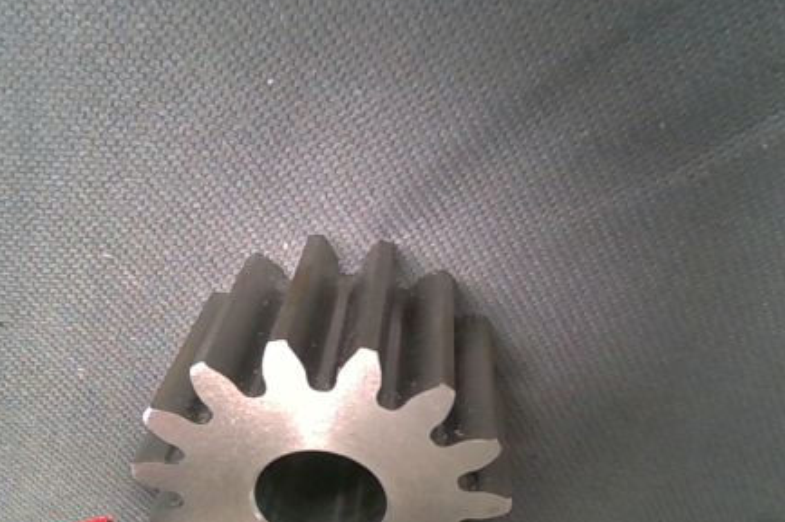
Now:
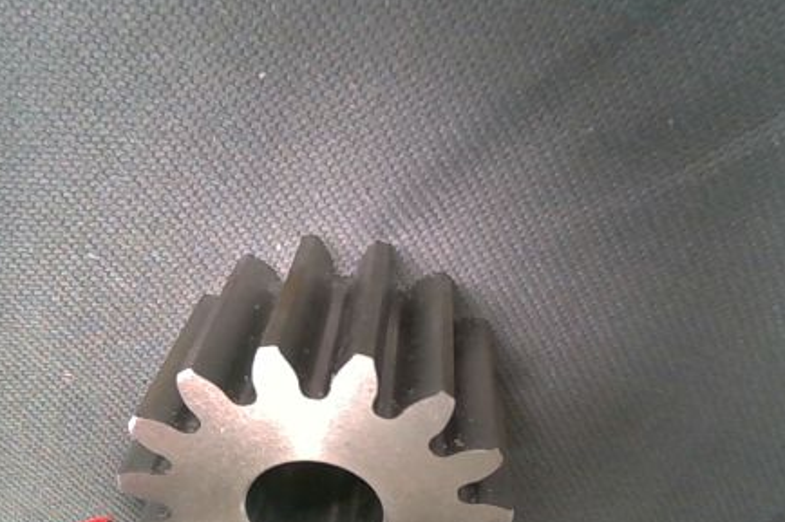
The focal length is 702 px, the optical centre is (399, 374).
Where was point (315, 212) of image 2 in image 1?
[321, 212]
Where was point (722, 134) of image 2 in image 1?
[712, 137]
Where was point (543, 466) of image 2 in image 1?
[541, 459]
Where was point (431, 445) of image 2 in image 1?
[432, 435]
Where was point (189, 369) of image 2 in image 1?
[201, 363]
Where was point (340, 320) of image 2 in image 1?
[346, 316]
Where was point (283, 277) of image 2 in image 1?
[290, 275]
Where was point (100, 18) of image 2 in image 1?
[116, 28]
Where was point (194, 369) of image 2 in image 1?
[206, 363]
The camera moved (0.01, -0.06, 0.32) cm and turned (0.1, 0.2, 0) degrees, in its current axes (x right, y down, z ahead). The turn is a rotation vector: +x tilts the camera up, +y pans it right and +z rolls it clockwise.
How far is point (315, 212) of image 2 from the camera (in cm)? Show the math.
In image 1: (321, 212)
Lens distortion: small
With the camera's turn undone = (321, 212) rotated by (-0.1, -0.2, 0) degrees = (319, 213)
Parallax in x = 319 - 315 = 4 px, too small to triangulate
Depth: about 8.0 cm
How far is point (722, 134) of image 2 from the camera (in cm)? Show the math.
In image 1: (712, 137)
Lens distortion: small
With the camera's turn undone = (712, 137) rotated by (-0.1, -0.2, 0) degrees = (709, 139)
Parallax in x = 709 - 722 = -13 px
Pixels from centre = 709 - 399 = 310 px
Depth = (focal length * move right - pixels from centre * move ahead) / parallax = (702 * 0.01 - 310 * 0.32) / (-13) = (7.02 - 99.2) / (-13) = -92.18 / (-13) = 7.1 cm
